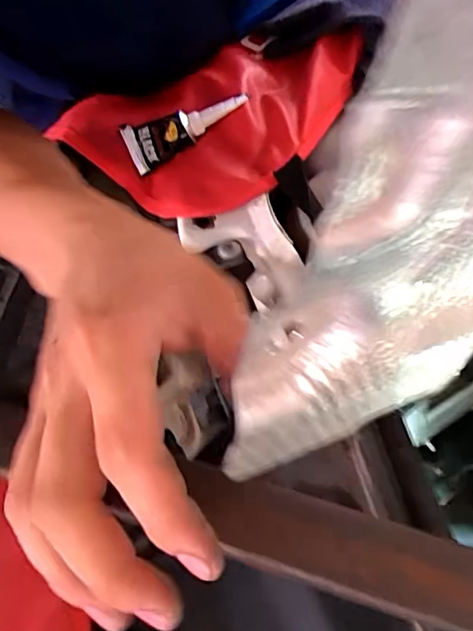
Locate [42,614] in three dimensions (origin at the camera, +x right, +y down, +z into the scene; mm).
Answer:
(-90, 139, 235)

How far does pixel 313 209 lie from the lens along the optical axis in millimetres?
361

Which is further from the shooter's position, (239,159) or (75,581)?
(239,159)

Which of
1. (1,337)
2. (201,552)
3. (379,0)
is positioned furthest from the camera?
(379,0)

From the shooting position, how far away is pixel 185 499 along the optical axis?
142mm

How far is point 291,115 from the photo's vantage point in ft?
1.345

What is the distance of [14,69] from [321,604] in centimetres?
49.0

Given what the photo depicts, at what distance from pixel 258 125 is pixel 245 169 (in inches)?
1.94

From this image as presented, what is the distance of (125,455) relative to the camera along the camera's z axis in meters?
0.140

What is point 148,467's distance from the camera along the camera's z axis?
141 mm

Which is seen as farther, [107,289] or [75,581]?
[107,289]

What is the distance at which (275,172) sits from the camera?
1.277 feet

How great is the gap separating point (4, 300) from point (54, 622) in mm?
239

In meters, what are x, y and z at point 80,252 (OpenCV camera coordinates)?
(-0.064, -0.026, 0.205)

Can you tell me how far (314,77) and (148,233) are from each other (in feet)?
0.907

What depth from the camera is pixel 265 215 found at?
38.2 centimetres

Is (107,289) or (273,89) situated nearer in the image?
(107,289)

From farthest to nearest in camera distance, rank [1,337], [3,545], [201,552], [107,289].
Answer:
[1,337]
[3,545]
[107,289]
[201,552]

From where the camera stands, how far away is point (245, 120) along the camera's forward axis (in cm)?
42.9

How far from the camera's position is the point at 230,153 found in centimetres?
41.6

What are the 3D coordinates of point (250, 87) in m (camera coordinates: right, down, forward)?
(0.012, -0.200, 0.441)

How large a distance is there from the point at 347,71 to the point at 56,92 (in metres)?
0.264

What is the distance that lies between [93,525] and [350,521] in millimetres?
103
